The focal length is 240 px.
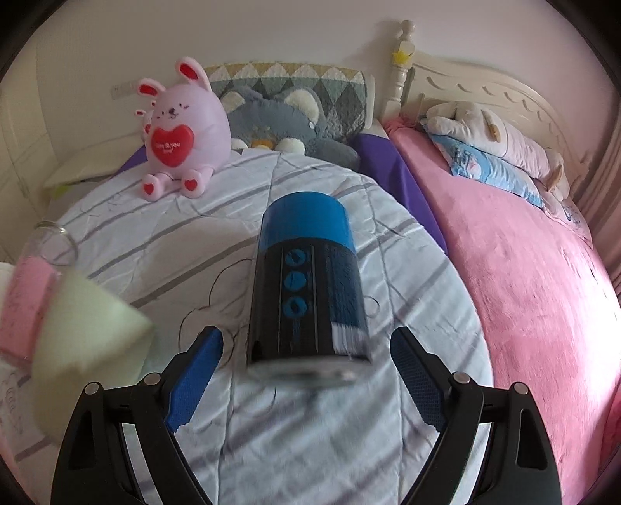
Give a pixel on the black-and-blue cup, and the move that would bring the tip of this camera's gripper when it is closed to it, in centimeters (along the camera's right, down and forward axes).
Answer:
[309,286], offset (0.0, -2.8, -1.9)

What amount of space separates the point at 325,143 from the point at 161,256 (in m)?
0.66

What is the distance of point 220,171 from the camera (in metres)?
0.26

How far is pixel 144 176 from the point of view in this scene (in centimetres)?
25.3

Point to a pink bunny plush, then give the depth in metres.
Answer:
[183, 128], 0.197 metres

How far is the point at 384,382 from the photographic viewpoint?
0.14 metres

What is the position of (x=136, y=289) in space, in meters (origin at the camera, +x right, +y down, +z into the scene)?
(-0.138, 0.018, 0.160)

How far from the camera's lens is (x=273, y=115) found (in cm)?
62.5

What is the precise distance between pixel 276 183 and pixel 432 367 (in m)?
0.23

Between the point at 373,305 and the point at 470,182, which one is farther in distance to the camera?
the point at 470,182

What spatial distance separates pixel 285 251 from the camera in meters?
0.12

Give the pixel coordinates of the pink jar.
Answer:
[27, 295]

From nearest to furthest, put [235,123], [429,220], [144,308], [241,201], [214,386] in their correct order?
[214,386]
[144,308]
[241,201]
[429,220]
[235,123]

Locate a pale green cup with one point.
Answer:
(85, 330)

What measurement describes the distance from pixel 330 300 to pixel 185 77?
0.27 m

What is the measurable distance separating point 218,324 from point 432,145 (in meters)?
0.97

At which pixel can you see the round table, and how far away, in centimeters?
[330,435], 11.5 centimeters

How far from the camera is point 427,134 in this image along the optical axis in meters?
0.77

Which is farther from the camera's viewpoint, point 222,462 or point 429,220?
point 429,220

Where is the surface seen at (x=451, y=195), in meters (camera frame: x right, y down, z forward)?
(0.409, -0.198, 0.561)

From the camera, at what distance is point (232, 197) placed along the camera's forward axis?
0.23 meters

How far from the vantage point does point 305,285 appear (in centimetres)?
11.1
